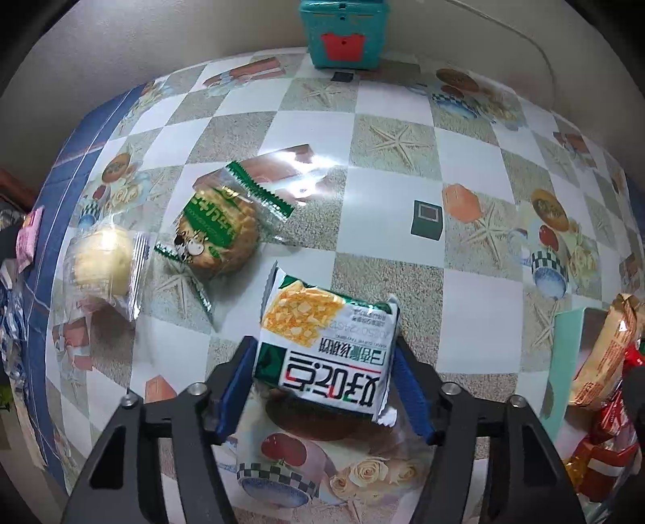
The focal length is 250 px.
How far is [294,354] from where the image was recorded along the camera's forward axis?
101 millimetres

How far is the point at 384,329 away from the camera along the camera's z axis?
102mm

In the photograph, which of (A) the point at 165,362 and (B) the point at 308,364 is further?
(A) the point at 165,362

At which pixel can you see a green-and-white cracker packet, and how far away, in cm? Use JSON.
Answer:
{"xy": [322, 343], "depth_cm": 10.1}

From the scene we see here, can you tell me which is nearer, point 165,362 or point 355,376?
point 355,376

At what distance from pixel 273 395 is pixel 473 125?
262mm

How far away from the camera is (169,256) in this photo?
143mm

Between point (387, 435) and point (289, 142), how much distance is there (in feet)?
0.67

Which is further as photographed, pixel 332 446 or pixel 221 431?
pixel 332 446

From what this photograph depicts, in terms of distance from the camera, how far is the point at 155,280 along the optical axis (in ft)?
0.48

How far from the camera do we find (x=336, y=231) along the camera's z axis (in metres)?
0.14

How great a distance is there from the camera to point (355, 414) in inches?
3.82

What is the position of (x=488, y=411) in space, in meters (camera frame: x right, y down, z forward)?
(0.058, 0.047, 0.062)

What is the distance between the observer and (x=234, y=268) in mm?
136

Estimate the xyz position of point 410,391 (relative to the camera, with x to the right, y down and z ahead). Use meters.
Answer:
(0.034, 0.043, 0.082)

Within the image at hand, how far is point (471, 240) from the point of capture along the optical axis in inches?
5.39

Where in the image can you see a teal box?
(342, 32)

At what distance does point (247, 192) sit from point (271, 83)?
151 millimetres

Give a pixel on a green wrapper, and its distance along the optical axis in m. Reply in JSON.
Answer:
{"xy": [218, 238], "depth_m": 0.124}

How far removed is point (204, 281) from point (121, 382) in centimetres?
11.4
